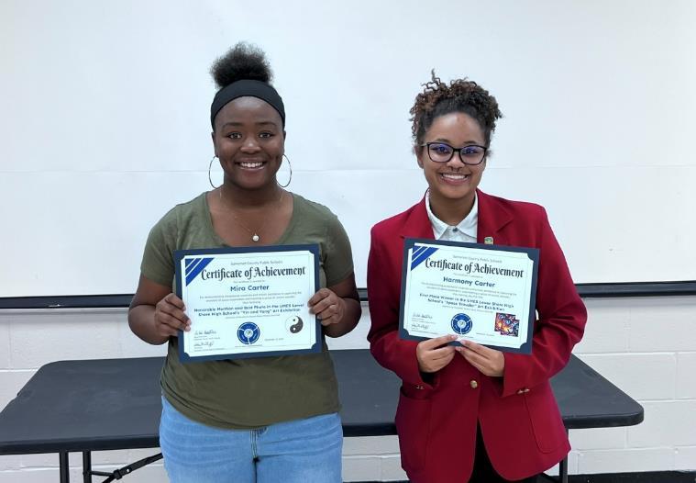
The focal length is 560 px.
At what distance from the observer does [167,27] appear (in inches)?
94.0

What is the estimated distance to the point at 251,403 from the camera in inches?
51.9

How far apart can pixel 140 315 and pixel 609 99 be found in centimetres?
222

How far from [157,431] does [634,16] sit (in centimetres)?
259

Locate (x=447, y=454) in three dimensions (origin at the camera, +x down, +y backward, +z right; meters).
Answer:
(0.53, -1.39, 0.25)

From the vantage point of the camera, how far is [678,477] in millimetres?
2885

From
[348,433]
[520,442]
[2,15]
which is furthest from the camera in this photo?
[2,15]

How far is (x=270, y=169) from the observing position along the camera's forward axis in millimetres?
1352

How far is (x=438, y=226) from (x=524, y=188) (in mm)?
1323

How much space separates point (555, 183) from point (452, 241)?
4.88 feet

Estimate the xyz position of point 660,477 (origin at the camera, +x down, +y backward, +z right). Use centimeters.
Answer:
(120, -288, 160)

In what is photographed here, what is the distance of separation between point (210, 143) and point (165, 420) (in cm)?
140

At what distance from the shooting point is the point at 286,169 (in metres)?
2.50

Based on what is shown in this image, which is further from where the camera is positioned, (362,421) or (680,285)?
(680,285)

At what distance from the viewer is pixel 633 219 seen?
2641 mm

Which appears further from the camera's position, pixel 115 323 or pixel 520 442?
pixel 115 323

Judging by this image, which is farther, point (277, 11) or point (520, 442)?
point (277, 11)

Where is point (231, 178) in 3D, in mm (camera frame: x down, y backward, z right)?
(-151, -1360, -281)

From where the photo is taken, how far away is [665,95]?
2582mm

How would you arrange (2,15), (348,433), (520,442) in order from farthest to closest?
(2,15)
(348,433)
(520,442)

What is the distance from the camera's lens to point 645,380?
110 inches

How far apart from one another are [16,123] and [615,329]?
2.87 metres

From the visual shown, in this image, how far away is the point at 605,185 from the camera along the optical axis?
2607mm
